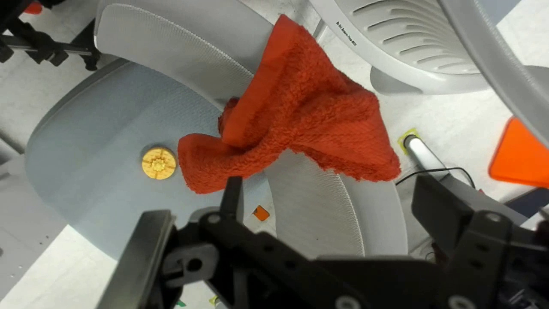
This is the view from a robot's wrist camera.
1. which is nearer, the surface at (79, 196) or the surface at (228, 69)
the surface at (228, 69)
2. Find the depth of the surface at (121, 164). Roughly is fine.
0.69 m
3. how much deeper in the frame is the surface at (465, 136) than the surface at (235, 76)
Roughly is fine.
0.99 m
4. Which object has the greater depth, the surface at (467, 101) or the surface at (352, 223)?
the surface at (467, 101)
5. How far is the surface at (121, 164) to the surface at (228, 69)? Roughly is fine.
0.51 m
